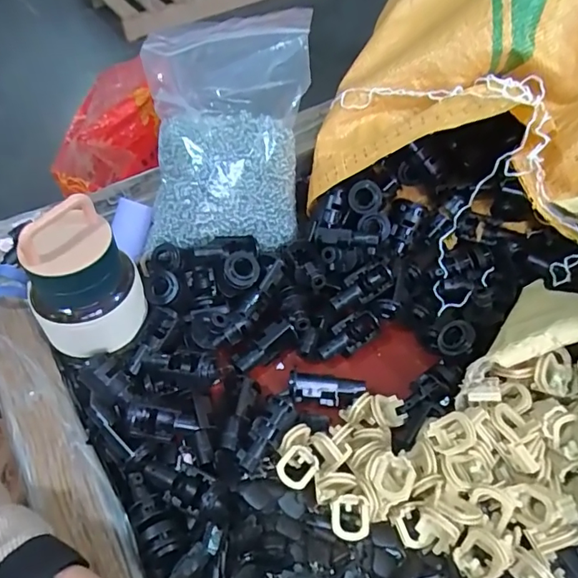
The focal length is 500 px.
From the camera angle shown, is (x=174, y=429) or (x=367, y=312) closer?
(x=174, y=429)

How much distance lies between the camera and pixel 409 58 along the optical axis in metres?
0.41

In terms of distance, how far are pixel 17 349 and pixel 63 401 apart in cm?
6.0

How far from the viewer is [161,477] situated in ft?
1.00

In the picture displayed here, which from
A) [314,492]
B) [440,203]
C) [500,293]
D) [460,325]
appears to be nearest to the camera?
[314,492]

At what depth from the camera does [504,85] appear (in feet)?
1.27

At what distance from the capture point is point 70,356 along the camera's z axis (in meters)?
0.36

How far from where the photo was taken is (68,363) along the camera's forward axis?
36.2 cm

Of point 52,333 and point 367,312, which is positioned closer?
point 52,333

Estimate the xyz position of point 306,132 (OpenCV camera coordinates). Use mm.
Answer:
(17, -165, 523)

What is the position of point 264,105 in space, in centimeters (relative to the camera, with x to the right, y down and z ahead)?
(-2.2, -15.6, 42.0)

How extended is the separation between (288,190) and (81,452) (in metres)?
0.26

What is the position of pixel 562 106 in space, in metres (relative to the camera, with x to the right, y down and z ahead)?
(0.218, -0.147, 0.415)

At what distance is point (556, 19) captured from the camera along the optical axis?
1.267ft

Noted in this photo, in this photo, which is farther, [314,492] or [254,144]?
[254,144]

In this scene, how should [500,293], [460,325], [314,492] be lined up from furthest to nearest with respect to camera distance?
[500,293]
[460,325]
[314,492]

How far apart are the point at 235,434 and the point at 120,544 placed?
0.305 feet

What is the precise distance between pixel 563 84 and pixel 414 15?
0.14m

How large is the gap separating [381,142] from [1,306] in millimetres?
335

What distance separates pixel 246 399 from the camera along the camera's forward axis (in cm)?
34.3

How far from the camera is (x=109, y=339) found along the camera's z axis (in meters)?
0.35

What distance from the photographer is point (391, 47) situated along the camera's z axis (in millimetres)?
443

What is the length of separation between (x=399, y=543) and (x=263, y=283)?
191mm
